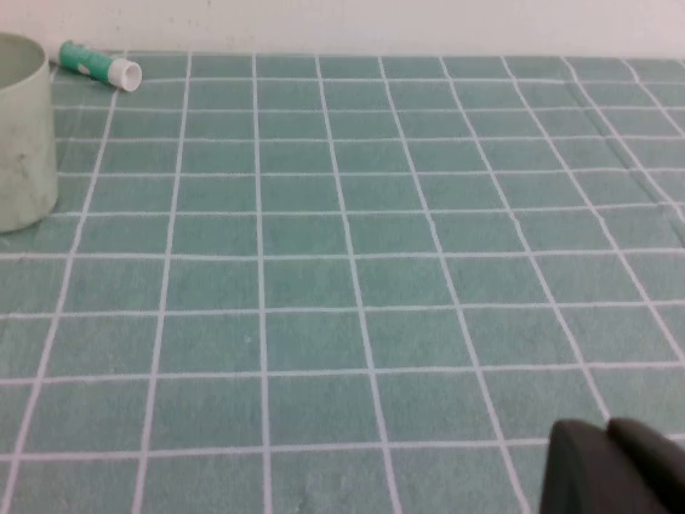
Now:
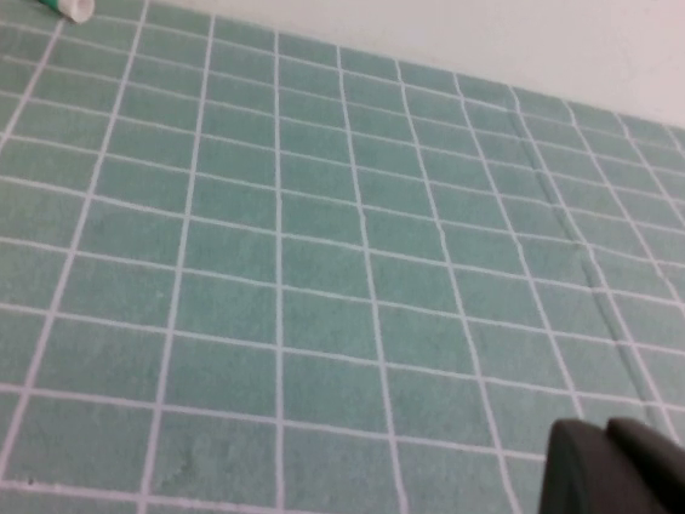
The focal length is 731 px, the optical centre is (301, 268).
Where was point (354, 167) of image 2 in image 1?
[415, 174]
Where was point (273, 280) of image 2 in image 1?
[354, 304]
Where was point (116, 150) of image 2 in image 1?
[185, 207]
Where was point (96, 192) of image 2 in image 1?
[173, 251]
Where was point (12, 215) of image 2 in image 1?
[102, 289]
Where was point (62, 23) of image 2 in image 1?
[116, 95]
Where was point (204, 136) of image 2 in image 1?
[264, 175]
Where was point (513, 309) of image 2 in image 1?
[605, 287]
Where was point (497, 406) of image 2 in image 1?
[606, 391]
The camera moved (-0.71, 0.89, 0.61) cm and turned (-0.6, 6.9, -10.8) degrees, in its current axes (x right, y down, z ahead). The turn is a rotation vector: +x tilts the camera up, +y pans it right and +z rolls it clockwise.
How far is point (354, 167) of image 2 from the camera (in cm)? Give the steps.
In image 1: (415, 174)
Lens distortion: small
Corrected for the turn = (415, 174) rotated by (0.6, -6.9, 10.8) degrees = (343, 182)
Shift in y = 182 - 167 = 15 px
Pixels from centre = 182 - 268 = -86 px
Depth = (focal length × move down - pixels from centre × move ahead) / shift = (731 × 0.89 - (-86) × 0.61) / 15 = (650.59 - (-52.46)) / 15 = 703.05 / 15 = 46.9 cm
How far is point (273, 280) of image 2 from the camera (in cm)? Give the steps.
In image 1: (354, 304)
Lens distortion: small
Corrected for the turn = (354, 304) rotated by (0.6, -6.9, 10.8) degrees = (259, 297)
Shift in y = 297 - 280 = 17 px
Pixels from centre = 297 - 268 = 29 px
Depth = (focal length × move down - pixels from centre × move ahead) / shift = (731 × 0.89 - 29 × 0.61) / 17 = (650.59 - 17.69) / 17 = 632.9 / 17 = 37.2 cm
